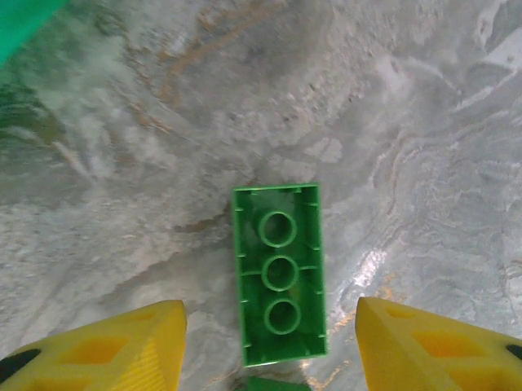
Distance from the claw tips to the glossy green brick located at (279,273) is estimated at 0.031 m.
